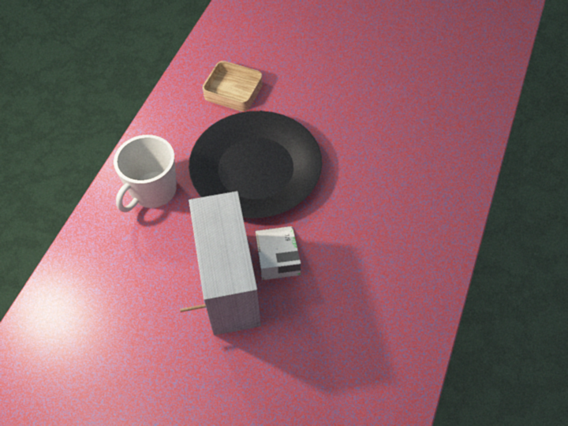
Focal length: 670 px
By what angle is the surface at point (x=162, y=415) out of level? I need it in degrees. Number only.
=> 0
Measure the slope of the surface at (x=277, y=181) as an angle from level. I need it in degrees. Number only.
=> 0
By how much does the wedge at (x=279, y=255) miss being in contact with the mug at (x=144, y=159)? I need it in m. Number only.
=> 0.158
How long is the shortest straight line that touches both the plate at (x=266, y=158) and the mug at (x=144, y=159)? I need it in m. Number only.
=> 0.024
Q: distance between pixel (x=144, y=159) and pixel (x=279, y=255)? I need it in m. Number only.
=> 0.297
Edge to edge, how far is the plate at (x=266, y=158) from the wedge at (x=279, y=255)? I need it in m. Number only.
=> 0.024
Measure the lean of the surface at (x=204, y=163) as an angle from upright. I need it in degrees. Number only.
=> 68
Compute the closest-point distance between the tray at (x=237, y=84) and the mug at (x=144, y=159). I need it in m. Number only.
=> 0.173
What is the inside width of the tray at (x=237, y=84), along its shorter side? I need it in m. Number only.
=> 0.079
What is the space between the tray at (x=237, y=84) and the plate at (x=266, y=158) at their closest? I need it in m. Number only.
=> 0.020
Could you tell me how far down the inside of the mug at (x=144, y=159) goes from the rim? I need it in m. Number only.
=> 0.085
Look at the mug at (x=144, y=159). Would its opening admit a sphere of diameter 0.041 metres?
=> Yes
